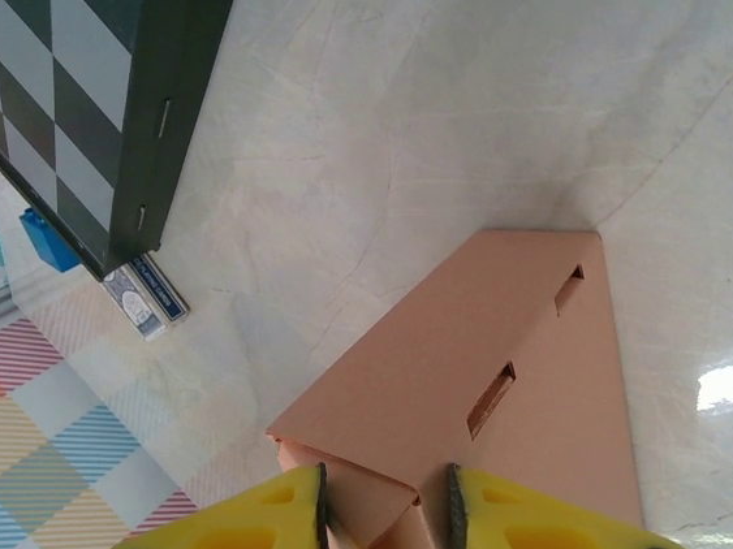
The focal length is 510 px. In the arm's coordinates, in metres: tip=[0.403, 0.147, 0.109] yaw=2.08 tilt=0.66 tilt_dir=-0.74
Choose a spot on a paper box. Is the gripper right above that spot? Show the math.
Paper box: at (492, 367)
Going straight down, the gripper lands at: (390, 496)
Error right in the picture ≈ 0.003 m
Error up in the picture ≈ 0.009 m
Picture right, in the arm's axes = (cos(yaw), sin(yaw)) = (cos(2.08), sin(2.08)) = (-0.487, 0.873)
Picture up, in the arm's axes = (-sin(yaw), cos(yaw)) = (-0.873, -0.487)
Move = error right × picture right + error up × picture up = 0.003 × (-0.487, 0.873) + 0.009 × (-0.873, -0.487) = (-0.009, -0.002) m
Target = tip + move = (0.403, 0.147) + (-0.009, -0.002) = (0.394, 0.145) m
Length of the move = √((-0.009)² + (-0.002)²) = 0.009 m
Lined up (within 0.02 m)? 0.009 < 0.02, so yes
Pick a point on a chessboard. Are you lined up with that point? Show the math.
Chessboard: at (76, 94)
Going straight down, the gripper lands at: (390, 496)
Error right in the picture ≈ -0.193 m
Error up in the picture ≈ 0.031 m
Picture right, in the arm's axes = (cos(yaw), sin(yaw)) = (cos(2.08), sin(2.08)) = (-0.487, 0.873)
Picture up, in the arm's axes = (-sin(yaw), cos(yaw)) = (-0.873, -0.487)
Move = error right × picture right + error up × picture up = -0.193 × (-0.487, 0.873) + 0.031 × (-0.873, -0.487) = (0.067, -0.184) m
Target = tip + move = (0.403, 0.147) + (0.067, -0.184) = (0.470, -0.037) m
Length of the move = √(0.067² + (-0.184)²) = 0.196 m
Lined up (within 0.02 m)? 0.196 ≥ 0.02, so no
